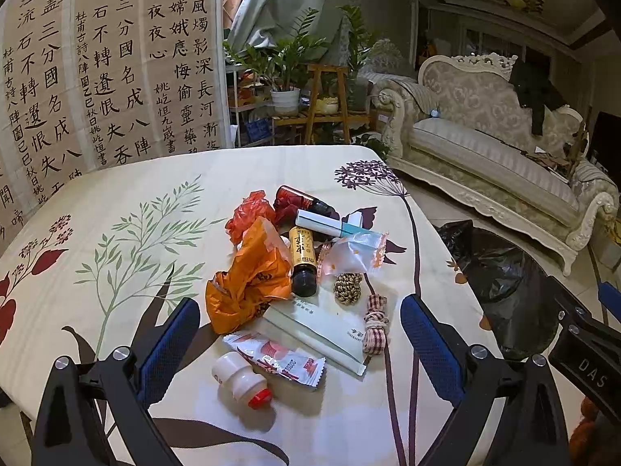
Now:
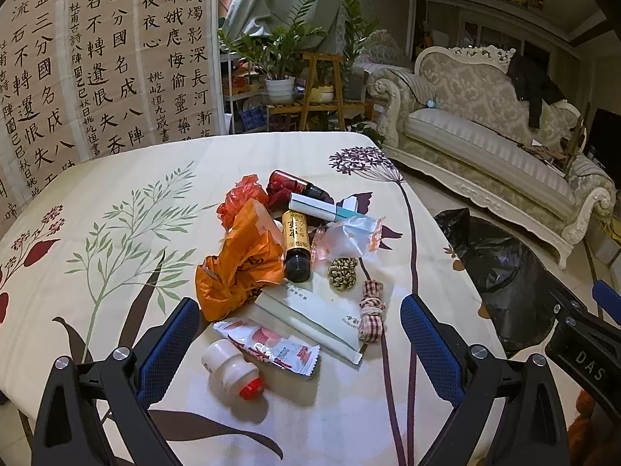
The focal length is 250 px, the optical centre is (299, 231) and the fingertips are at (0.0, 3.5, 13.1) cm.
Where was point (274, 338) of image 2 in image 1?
[282, 350]
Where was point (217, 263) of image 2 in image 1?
[226, 278]
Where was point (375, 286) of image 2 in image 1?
[379, 300]
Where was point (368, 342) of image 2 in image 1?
[371, 354]
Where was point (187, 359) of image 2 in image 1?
[197, 370]
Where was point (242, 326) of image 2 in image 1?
[250, 339]
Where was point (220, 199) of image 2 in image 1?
[228, 214]
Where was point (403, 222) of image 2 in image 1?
[407, 236]
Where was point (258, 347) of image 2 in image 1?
[266, 359]
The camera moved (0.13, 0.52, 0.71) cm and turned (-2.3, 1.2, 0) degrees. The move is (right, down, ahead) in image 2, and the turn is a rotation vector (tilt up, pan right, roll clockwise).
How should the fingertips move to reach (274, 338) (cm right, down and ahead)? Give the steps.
Same point in image 1: (282, 350)
Lens distortion: small
With the camera's turn undone = (282, 350) rotated by (2.3, -1.2, 0) degrees = (277, 338)
Shift in x = 277 - 274 = 3 px, too small to triangulate
Depth: about 15.1 cm
Right of the camera: about -1.6 cm
Down from the camera: about 6.9 cm
From the fingertips = (right, down, depth) - fingertips = (-1.6, 6.9, 15.1) - (0.0, 3.5, 13.1) = (-1.6, 3.4, 2.0) cm
Between the fingers? no
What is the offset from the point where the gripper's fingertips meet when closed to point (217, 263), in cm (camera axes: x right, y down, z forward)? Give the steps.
Same point in image 1: (226, 278)
Lens distortion: small
With the camera's turn undone = (226, 278) rotated by (2.3, -1.2, 0) degrees = (221, 268)
Shift in y = 268 - 263 = 5 px, too small to triangulate
Depth: about 16.9 cm
Right of the camera: about -5.8 cm
Down from the camera: about 2.3 cm
From the fingertips = (right, down, depth) - fingertips = (-5.8, 2.3, 16.9) - (0.0, 3.5, 13.1) = (-5.8, -1.2, 3.8) cm
Between the fingers? no
